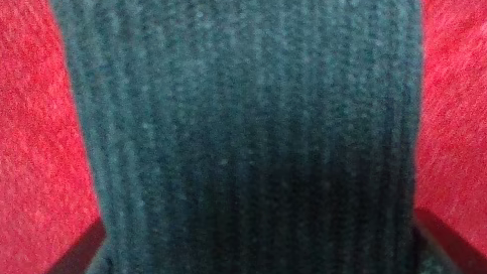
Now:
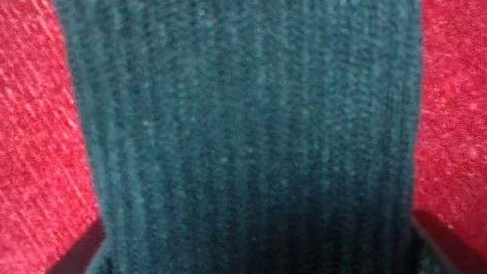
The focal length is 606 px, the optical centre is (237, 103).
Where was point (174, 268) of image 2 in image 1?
moved
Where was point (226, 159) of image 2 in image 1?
moved
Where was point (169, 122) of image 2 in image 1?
moved
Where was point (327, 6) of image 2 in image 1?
moved
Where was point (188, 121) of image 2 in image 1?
moved
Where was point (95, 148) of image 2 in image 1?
moved
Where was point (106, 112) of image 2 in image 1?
moved
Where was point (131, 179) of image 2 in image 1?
moved
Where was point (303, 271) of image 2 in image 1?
moved
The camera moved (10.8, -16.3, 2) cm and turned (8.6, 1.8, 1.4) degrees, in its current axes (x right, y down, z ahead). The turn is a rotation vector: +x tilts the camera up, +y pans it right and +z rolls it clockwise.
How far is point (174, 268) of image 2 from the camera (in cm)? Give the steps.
Same point in image 1: it moved, so can't triangulate
Estimated depth ≈ 9.0 cm
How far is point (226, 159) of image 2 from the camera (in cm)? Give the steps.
Same point in image 1: it moved, so can't triangulate
Estimated depth ≈ 8.7 cm
